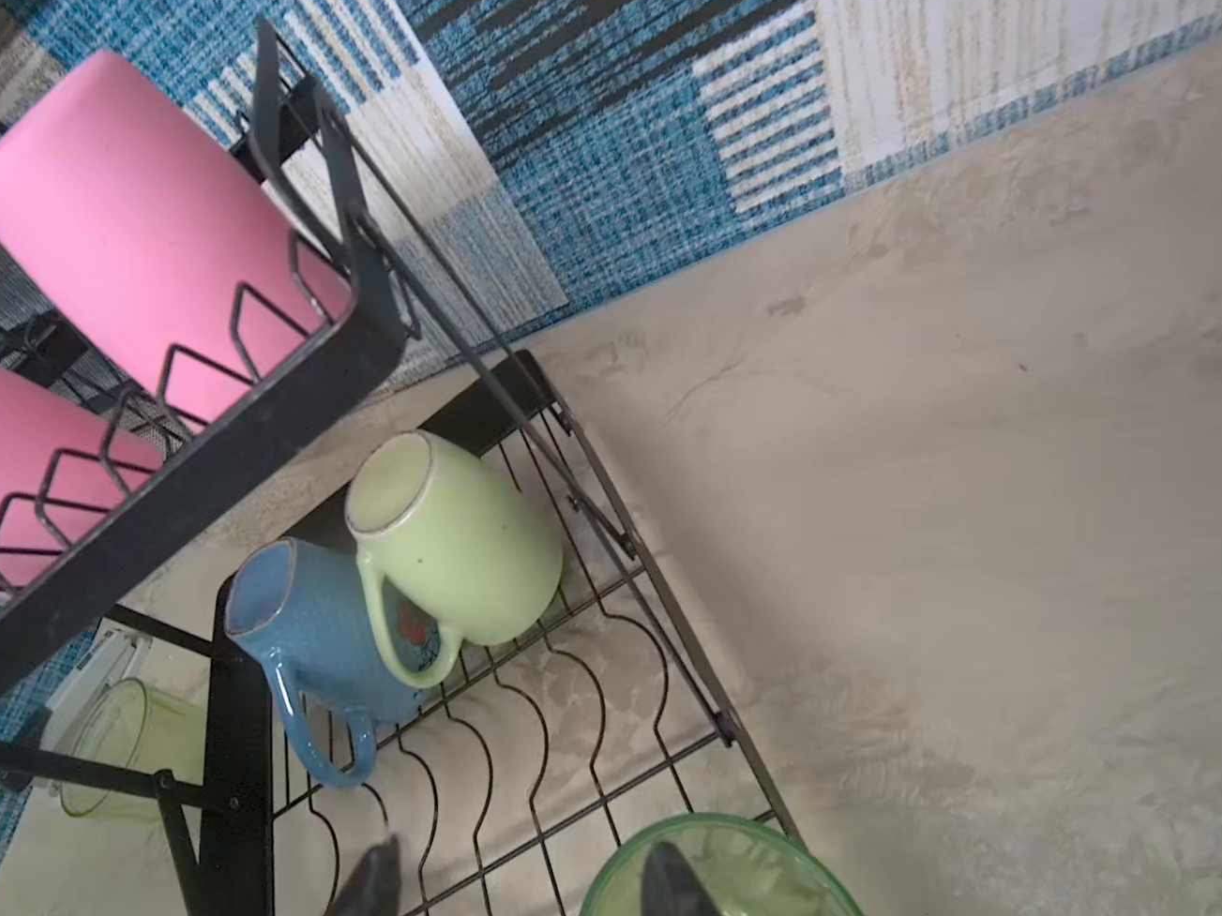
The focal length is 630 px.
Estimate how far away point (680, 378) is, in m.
0.417
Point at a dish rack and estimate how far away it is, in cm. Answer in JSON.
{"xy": [577, 735], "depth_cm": 32.9}
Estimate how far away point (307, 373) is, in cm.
14.8
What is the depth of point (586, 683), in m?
0.340
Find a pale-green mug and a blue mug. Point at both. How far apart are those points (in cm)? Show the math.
Pale-green mug: pixel (446, 528), depth ≈ 30.3 cm
Blue mug: pixel (296, 610), depth ≈ 31.6 cm
Gap in the image plane ≈ 8.6 cm
Depth gap = 31.6 - 30.3 = 1.3 cm
Straight-line distance = sqrt(gap in the image plane^2 + depth gap^2) = sqrt(8.6^2 + 1.3^2) = 8.7 cm
